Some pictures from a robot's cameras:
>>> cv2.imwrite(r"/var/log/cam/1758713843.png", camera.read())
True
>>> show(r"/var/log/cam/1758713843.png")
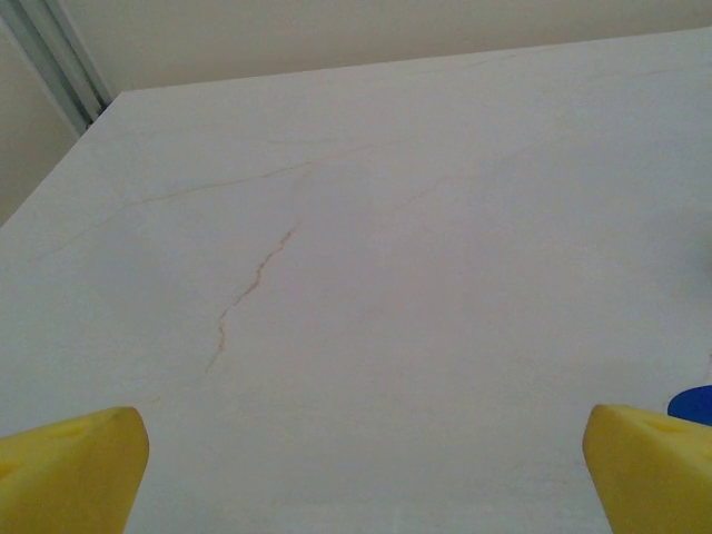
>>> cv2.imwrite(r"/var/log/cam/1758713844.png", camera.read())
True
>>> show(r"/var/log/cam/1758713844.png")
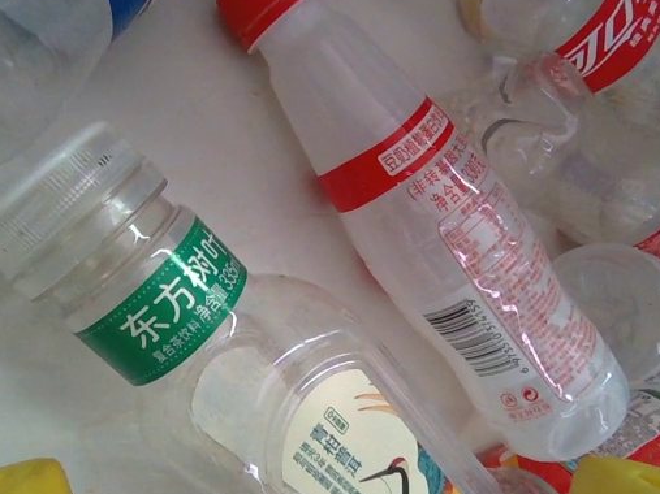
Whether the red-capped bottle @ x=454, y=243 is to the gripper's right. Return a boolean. true
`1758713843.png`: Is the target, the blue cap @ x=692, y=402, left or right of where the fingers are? I'm going with right.
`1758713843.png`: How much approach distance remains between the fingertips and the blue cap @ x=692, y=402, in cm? About 4.2 cm along the axis.
